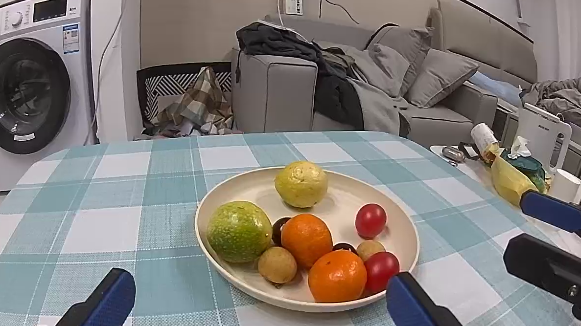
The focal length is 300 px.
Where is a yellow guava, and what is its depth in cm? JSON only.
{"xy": [300, 184], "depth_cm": 28.6}
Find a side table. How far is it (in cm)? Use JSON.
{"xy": [477, 169], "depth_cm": 68.9}
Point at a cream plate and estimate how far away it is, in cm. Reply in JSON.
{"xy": [395, 220], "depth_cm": 27.5}
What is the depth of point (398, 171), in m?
0.420
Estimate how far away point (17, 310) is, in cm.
16.1
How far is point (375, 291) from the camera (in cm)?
19.4
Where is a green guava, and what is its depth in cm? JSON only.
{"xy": [239, 231], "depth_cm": 21.2}
